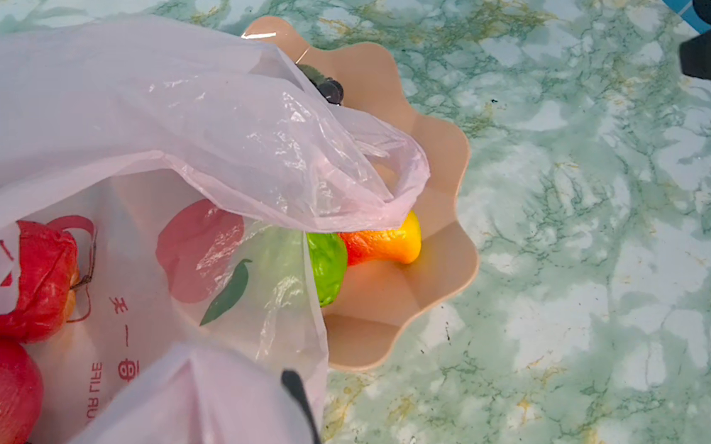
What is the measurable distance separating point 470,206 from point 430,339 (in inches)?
4.65

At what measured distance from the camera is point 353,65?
0.393 m

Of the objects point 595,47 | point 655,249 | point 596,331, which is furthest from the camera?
point 595,47

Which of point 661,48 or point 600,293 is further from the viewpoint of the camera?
point 661,48

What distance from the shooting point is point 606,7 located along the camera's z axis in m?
0.636

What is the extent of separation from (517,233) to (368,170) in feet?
0.836

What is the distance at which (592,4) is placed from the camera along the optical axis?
24.81 inches

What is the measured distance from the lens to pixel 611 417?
399mm

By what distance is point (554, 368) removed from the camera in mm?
401

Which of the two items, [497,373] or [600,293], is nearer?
[497,373]

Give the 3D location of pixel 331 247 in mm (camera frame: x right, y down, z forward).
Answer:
(-16, 12, 291)

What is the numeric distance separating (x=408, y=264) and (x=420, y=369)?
6.8cm

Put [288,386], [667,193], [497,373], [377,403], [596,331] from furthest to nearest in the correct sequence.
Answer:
1. [667,193]
2. [596,331]
3. [497,373]
4. [377,403]
5. [288,386]

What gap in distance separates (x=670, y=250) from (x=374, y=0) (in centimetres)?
35.3

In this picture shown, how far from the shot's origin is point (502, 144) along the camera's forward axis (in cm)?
48.0

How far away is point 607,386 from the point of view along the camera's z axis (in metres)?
0.408

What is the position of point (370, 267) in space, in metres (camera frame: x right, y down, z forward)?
(0.008, 0.027, 0.353)

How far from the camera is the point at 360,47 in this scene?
15.34 inches

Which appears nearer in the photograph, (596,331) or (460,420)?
(460,420)

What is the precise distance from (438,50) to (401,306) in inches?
11.50

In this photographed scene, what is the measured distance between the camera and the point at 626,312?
0.443m

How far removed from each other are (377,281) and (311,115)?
16.6 centimetres

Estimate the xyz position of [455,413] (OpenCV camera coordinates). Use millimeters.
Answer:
(61, 114, 362)
